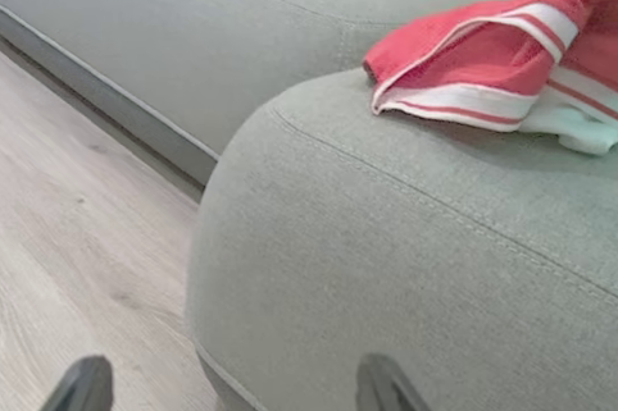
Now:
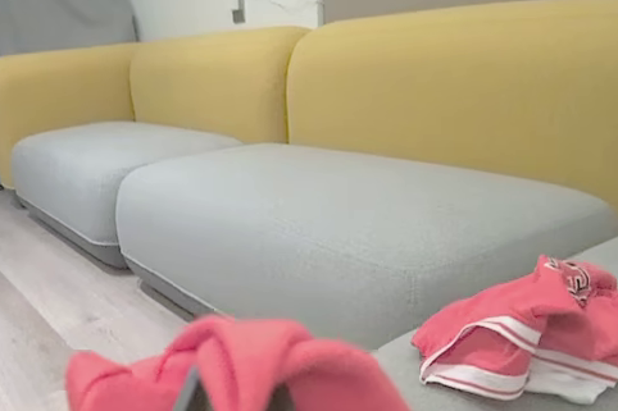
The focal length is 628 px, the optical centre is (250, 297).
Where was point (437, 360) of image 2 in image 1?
[401, 82]
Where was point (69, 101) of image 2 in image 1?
out of view
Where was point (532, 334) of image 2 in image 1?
[568, 31]
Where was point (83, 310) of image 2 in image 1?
out of view
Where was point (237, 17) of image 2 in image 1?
out of view
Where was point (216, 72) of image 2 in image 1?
out of view
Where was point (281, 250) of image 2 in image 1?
out of view
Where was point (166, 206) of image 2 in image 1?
out of view
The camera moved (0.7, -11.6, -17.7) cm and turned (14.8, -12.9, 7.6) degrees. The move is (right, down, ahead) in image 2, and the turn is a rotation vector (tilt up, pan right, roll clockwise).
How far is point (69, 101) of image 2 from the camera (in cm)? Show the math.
Match in image 1: out of view, so can't triangulate
Estimated depth ≈ 284.5 cm
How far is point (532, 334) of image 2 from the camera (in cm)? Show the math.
Match in image 1: (568, 31)
Lens distortion: small
Corrected for the turn = (568, 31) rotated by (-14.8, 12.9, -7.6) degrees = (701, 133)
Parallax in y = 133 - 334 = -201 px
Pixels from centre = 133 - 297 = -164 px
Depth = (focal length · move down - pixels from centre · move ahead) / parallax = (628 · (-11.6) - (-164) · (-17.7)) / (-201) = (-7284.8 - 2902.8) / (-201) = -10187.6 / (-201) = 50.7 cm
